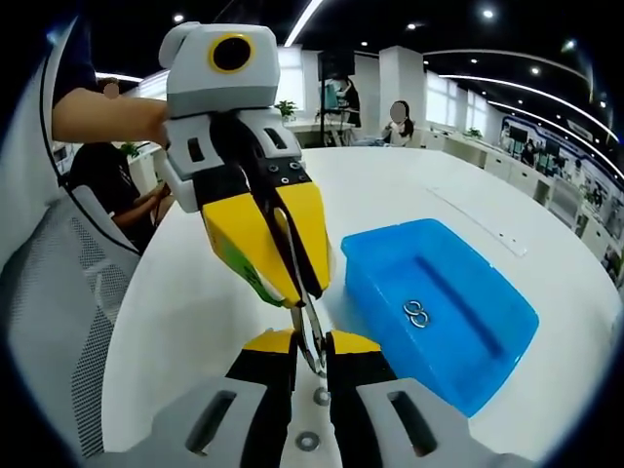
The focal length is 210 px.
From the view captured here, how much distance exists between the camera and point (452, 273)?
0.180 metres

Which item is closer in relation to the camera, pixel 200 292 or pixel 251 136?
pixel 251 136

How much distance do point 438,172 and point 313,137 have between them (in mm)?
1909

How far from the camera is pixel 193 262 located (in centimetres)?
22.8

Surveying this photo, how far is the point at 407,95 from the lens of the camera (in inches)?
120.76

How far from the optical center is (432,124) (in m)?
3.990

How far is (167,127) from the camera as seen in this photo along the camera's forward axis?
8.9 centimetres

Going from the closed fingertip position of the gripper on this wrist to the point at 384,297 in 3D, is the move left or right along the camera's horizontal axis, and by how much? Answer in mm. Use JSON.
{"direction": "right", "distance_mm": 42}

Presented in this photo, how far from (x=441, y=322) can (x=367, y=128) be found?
481.9 cm

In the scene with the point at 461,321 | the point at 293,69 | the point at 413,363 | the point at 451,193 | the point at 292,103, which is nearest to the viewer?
the point at 413,363

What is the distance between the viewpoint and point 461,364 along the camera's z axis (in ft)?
0.373

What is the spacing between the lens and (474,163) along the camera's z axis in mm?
2214

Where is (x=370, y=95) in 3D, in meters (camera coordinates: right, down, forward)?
(1.244, -3.218, 3.677)

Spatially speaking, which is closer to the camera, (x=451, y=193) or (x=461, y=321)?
(x=461, y=321)

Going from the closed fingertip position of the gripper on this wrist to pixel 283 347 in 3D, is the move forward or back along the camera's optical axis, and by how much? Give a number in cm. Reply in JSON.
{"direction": "back", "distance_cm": 4.5}

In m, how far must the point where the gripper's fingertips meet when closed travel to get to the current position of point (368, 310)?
0.050

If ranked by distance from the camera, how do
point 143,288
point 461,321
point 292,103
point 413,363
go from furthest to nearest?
point 292,103
point 143,288
point 461,321
point 413,363

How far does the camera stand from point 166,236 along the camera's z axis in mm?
279

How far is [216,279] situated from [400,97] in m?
4.396

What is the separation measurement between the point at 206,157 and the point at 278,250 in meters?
0.061

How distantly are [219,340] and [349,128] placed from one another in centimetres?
240.5

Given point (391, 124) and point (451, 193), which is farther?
point (391, 124)

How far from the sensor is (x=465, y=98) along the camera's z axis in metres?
3.623

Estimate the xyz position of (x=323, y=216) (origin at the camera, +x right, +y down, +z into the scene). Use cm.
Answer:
(0.4, -0.9, 8.7)

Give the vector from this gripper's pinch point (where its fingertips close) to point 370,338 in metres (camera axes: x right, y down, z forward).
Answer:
(0.042, 0.020, 0.025)

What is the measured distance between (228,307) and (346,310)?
110 mm

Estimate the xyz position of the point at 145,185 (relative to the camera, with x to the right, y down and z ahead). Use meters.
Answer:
(-2.569, -0.808, 2.283)
